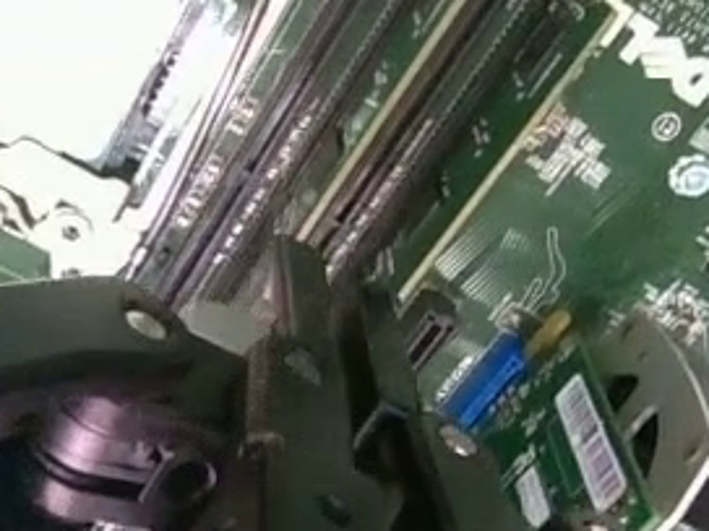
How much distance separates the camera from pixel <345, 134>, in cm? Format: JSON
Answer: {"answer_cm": 19.9}
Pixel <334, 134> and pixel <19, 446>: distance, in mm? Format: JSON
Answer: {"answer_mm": 108}
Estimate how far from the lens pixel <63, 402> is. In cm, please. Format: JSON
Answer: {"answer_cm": 10.2}
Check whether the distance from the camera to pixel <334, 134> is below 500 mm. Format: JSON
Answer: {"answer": true}
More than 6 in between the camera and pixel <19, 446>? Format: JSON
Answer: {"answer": false}
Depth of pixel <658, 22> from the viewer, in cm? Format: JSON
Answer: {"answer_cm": 19.4}
